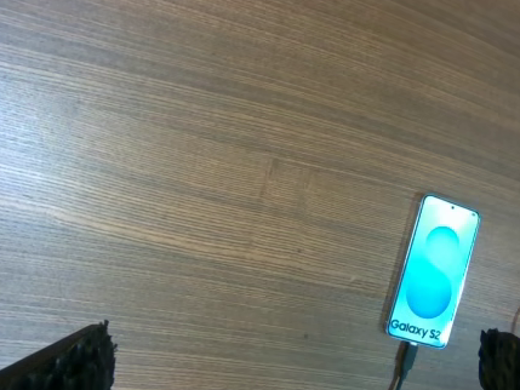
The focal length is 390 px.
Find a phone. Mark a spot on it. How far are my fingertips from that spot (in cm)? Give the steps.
Where the fingertips would meet: pixel (301, 349), depth: about 9.5 cm
Phone: pixel (432, 277), depth: about 39.4 cm
Forward = object depth - fingertip depth = 39.4 - 9.5 = 29.9 cm
Right of the fingertips: about 12.8 cm
Down from the fingertips: about 3.4 cm
Total distance = sqrt(forward^2 + right^2 + down^2) = sqrt(29.9^2 + 12.8^2 + 3.4^2) = 32.7 cm
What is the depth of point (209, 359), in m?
0.343
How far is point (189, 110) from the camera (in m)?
0.342
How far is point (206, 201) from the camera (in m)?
0.344
